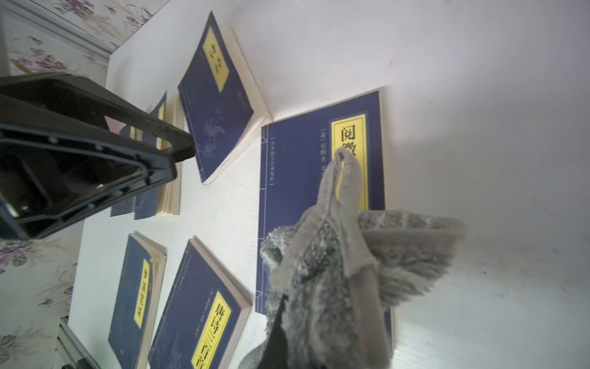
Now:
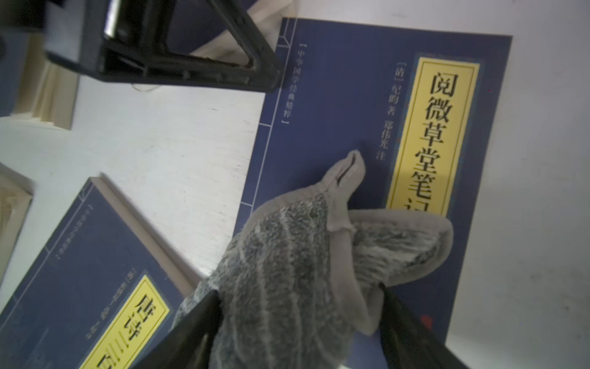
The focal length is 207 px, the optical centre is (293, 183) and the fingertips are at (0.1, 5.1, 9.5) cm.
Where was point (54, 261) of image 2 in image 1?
[178, 291]
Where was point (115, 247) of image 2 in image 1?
[203, 277]
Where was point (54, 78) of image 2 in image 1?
[170, 189]
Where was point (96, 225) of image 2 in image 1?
[194, 266]
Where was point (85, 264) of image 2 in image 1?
[190, 290]
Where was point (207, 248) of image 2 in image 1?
[248, 270]
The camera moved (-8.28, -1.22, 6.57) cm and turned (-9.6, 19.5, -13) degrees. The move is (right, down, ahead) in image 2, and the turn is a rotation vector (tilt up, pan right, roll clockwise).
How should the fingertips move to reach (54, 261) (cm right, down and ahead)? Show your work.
Match in image 1: (178, 291)
Lens distortion: small, but non-square pixels can throw off triangulation
Depth ≈ 16.8 cm
Right of the camera ≈ -19.5 cm
Down from the camera ≈ 5.9 cm
From the fingertips = (right, down, depth) - fingertips = (-19.5, 5.9, 16.8) - (0.1, 5.1, 9.5) = (-19.6, 0.8, 7.3) cm
Between the fingers? no
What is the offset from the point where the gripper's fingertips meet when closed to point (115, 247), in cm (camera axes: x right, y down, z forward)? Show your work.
Match in image 1: (203, 277)
Lens distortion: small, but non-square pixels can throw off triangulation
Depth ≈ 15.5 cm
Right of the camera ≈ -13.4 cm
Down from the camera ≈ 4.5 cm
From the fingertips = (right, down, depth) - fingertips = (-13.4, 4.5, 15.5) - (0.1, 5.1, 9.5) = (-13.5, -0.6, 6.0) cm
Between the fingers? no
